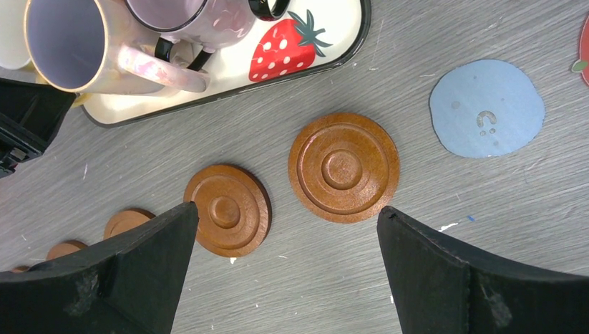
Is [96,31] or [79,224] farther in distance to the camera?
[79,224]

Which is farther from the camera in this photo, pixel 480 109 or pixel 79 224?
pixel 79 224

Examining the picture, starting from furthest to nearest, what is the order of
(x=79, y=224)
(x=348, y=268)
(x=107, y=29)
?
(x=79, y=224)
(x=348, y=268)
(x=107, y=29)

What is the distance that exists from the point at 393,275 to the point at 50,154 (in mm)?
498

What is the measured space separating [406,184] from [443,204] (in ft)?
0.125

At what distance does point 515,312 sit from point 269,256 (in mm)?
316

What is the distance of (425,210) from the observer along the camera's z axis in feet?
0.976

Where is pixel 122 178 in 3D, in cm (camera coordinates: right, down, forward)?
(-22.5, 1.5, 40.0)

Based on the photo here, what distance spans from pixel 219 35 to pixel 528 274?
0.939 feet

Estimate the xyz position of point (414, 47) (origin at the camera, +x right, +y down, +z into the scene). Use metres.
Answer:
(0.107, -0.106, 0.277)

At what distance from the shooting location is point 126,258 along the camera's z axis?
0.085 metres

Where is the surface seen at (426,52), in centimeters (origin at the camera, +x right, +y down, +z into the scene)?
(11.7, -10.1, 27.5)

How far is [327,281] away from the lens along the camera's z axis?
1.115 feet

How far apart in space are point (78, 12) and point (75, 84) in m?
0.056

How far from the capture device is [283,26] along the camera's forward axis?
0.996ft

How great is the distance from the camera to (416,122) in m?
0.287

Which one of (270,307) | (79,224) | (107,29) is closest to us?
(107,29)

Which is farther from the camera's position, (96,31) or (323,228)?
(323,228)

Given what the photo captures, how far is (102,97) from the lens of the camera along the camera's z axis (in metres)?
0.376

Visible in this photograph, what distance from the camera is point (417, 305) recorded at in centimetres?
10.2

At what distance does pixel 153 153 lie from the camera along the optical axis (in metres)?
0.379

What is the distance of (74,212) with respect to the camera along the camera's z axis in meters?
0.437

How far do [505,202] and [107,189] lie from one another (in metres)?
0.461
